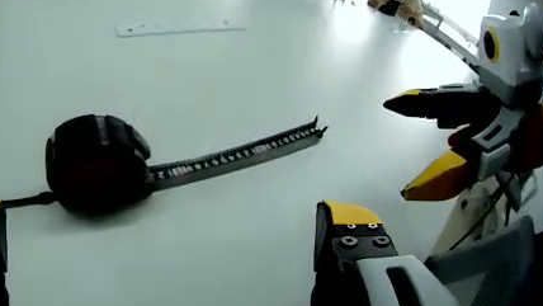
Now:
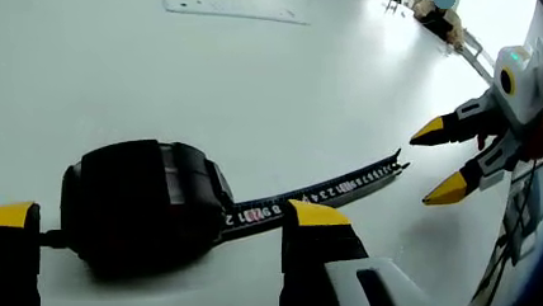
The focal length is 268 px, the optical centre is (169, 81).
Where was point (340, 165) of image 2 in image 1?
[260, 135]
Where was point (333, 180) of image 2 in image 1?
[246, 145]
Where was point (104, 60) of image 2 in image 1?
[69, 79]
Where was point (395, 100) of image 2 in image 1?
[325, 80]
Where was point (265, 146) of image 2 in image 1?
[192, 126]
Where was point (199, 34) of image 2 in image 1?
[142, 51]
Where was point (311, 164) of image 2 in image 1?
[232, 135]
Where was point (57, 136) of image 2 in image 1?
[40, 134]
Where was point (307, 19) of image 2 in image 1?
[243, 24]
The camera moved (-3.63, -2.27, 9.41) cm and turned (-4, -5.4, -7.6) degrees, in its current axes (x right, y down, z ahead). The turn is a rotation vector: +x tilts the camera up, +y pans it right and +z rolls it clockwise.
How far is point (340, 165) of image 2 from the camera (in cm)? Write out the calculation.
Same point in image 1: (260, 135)
Lens distortion: too large to triangulate
Depth ~ 22.0 cm
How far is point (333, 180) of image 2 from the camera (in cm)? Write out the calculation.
Same point in image 1: (246, 145)
Lens distortion: too large to triangulate
Depth ~ 19.6 cm
